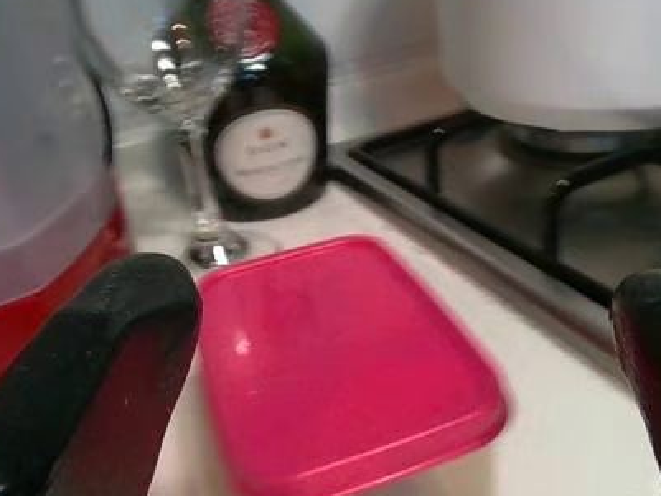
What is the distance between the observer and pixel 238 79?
0.342m

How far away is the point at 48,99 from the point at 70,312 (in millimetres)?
191

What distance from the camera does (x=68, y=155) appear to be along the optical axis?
255mm

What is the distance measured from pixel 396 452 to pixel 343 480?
1.2 cm

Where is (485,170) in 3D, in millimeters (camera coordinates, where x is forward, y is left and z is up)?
(375, -87, 44)

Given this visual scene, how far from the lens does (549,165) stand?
36.4cm

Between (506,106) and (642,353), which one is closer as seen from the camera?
(642,353)

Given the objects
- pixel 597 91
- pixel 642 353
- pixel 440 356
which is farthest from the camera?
pixel 597 91

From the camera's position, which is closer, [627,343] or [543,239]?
[627,343]

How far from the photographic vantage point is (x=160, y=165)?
39.8 cm

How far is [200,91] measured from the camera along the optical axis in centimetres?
31.6

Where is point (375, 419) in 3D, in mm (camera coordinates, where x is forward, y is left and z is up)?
(144, -9, -37)

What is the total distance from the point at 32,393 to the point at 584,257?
25.6 cm

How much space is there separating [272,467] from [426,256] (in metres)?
0.207

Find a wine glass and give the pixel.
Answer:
[160,38]

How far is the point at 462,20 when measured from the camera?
335mm

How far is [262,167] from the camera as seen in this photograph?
368 mm

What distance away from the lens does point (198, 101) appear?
12.46 inches

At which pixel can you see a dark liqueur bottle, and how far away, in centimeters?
(254, 70), 34.5 centimeters
